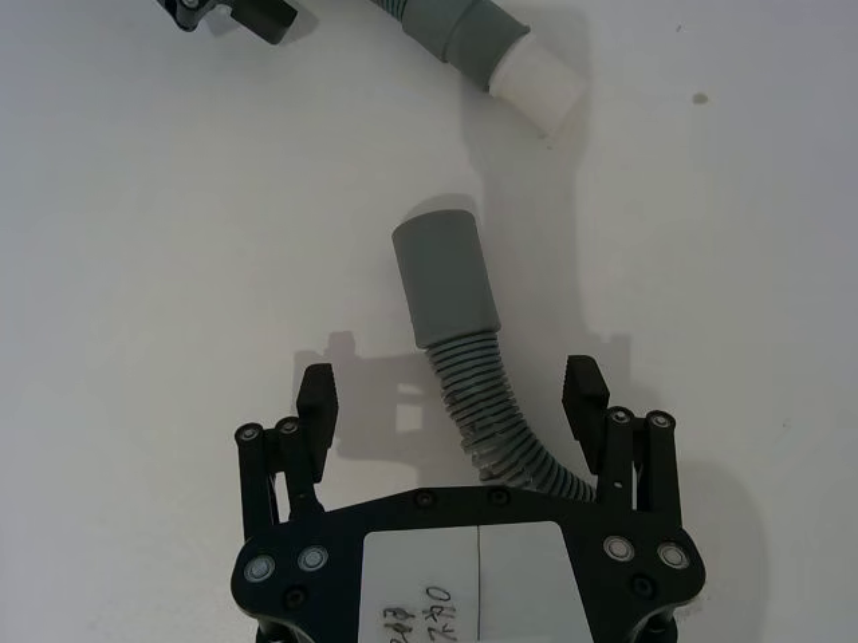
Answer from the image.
**Jaw opening for the plain grey cuff?**
The plain grey cuff: about 2.4 centimetres.

**length the plain grey cuff please**
My estimate is 3.7 centimetres.

**distance from camera to the plain grey cuff?**
Approximately 14.5 centimetres.

